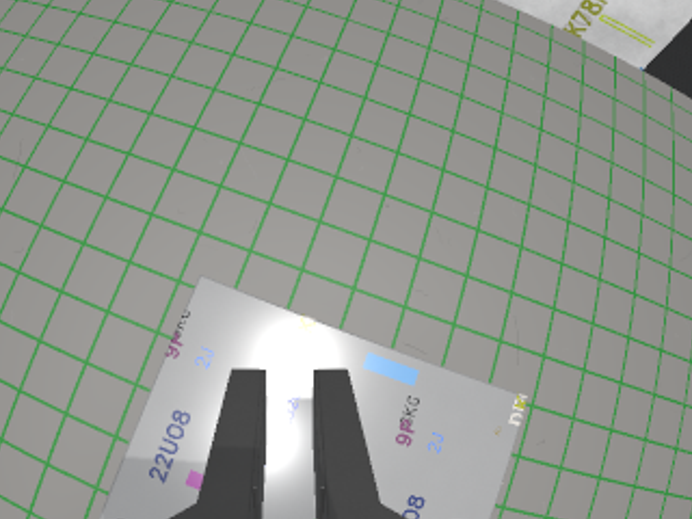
1. What's the left-right separation from the fingertips to the box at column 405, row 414?
1: right 3.7 cm
2: left 3.7 cm
1
2. How far off are the gripper fingertips from pixel column 565, row 141?
1: 24.3 cm
2: 38.7 cm
3: 15.3 cm
1
3. Suppose you drive the end effector forward by 5 cm. Would you still come up short of the box?
1: Yes
2: No
2
4. Gripper-to-pixel column 608, row 431 alignment offset, please.
1: right 16.2 cm, down 9.0 cm
2: left 16.2 cm, up 9.0 cm
3: right 16.2 cm, up 9.0 cm
4: left 16.2 cm, down 9.0 cm
1
5. Tell me how much farther the gripper must advance to line up with pixel column 608, row 431.
1: 80.7 cm
2: 37.0 cm
3: 7.8 cm
4: 17.0 cm
3
